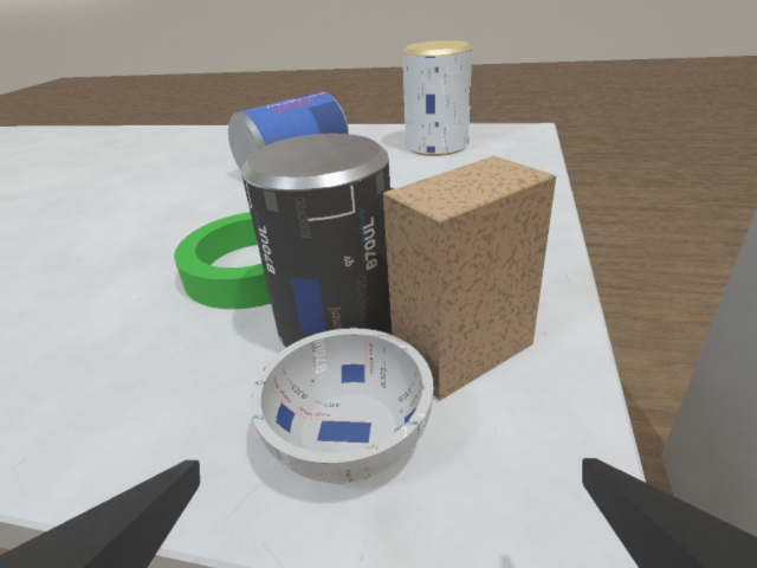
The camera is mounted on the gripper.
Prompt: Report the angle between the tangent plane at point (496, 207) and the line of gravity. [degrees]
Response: 1

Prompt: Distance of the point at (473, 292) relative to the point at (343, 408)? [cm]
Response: 8.7

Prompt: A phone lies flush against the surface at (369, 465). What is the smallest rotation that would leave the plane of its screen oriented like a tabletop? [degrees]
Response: 83

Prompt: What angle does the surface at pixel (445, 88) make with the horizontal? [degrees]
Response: 90

